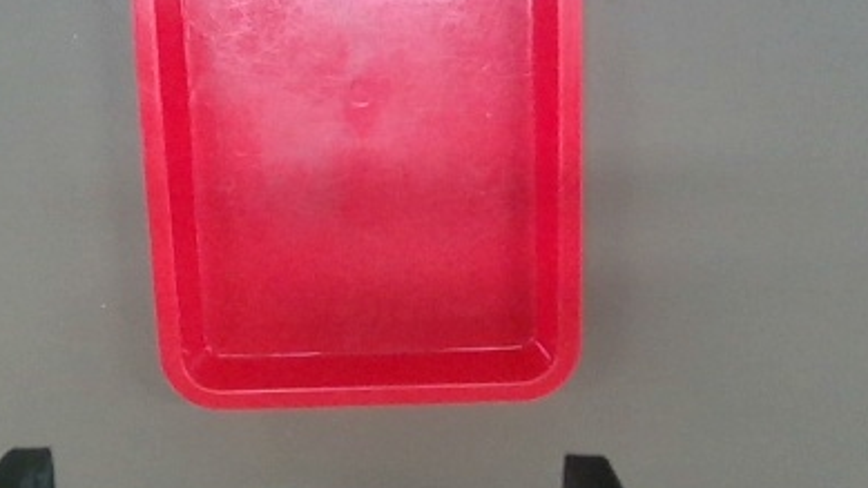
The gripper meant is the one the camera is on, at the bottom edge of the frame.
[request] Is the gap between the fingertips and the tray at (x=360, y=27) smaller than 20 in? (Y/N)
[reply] Y
